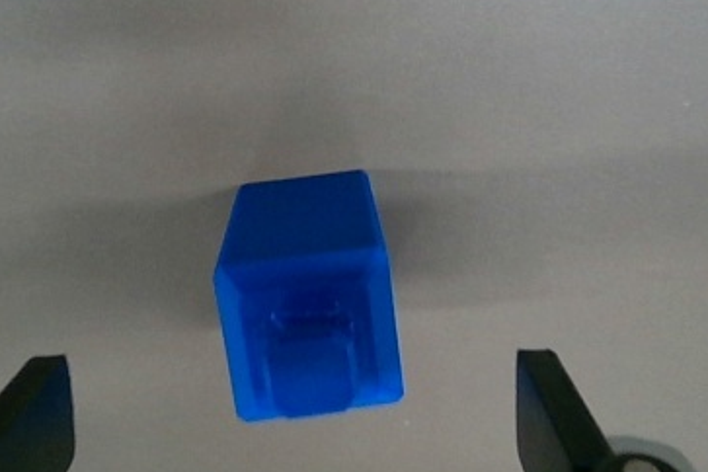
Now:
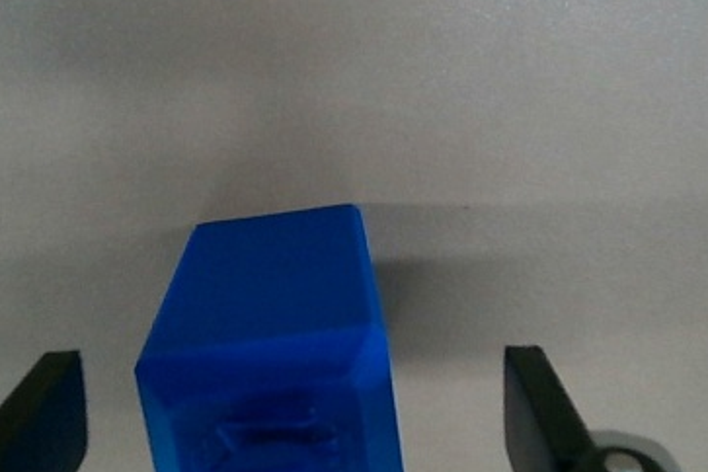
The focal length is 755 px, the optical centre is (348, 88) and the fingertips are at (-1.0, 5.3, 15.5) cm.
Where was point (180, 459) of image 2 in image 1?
[245, 334]
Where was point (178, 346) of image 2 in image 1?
[243, 259]
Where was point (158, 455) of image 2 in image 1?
[228, 332]
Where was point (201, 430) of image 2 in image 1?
[260, 315]
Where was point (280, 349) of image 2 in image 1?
[314, 262]
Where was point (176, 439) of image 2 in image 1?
[242, 321]
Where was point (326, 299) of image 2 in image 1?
[344, 233]
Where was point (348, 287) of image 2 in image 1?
[360, 227]
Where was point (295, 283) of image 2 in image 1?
[321, 222]
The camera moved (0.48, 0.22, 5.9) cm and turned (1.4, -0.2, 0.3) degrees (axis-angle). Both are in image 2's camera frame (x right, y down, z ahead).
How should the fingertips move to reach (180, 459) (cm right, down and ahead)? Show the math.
Match in image 1: (245, 334)
Lens distortion: small
With the camera's turn undone = (245, 334) rotated by (-1.4, 0.2, -0.3) degrees = (248, 355)
Parallax in y = 355 − 459 = -104 px
Pixels from centre = 355 − 88 = 267 px
Depth = (focal length × move down − pixels from centre × move ahead) / parallax = (755 × 0.22 − 267 × 5.9) / (-104) = (166.1 − 1575.3) / (-104) = -1409.2 / (-104) = 13.6 cm
Right of the camera = (x − centre x) × depth / focal length = (180 − 348) × 13.6 / 755 = -3.0 cm
Down from the camera = (y − centre y) × depth / focal length = (459 − 88) × 13.6 / 755 = 6.7 cm
Offset = (right, down, depth) − fingertips = (-3.0, 6.7, 13.6) − (-1.0, 5.3, 15.5) = (-2.0, 1.4, -1.9) cm
Would the fingertips close on that exact spot? maybe
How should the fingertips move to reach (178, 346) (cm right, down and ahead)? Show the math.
Match in image 1: (243, 259)
Lens distortion: small
With the camera's turn undone = (243, 259) rotated by (-1.4, 0.2, -0.3) degrees = (246, 279)
Parallax in x = 246 − 178 = 68 px
Pixels from centre = 246 − 348 = -102 px
Depth = (focal length × move right − pixels from centre × move ahead) / parallax = (755 × 0.48 − (-102) × 5.9) / 68 = (362.4 − (-601.8)) / 68 = 964.2 / 68 = 14.2 cm
Right of the camera = (x − centre x) × depth / focal length = (178 − 348) × 14.2 / 755 = -3.2 cm
Down from the camera = (y − centre y) × depth / focal length = (346 − 88) × 14.2 / 755 = 4.9 cm
Offset = (right, down, depth) − fingertips = (-3.2, 4.9, 14.2) − (-1.0, 5.3, 15.5) = (-2.2, -0.4, -1.3) cm
Would the fingertips close on that exact spot? maybe
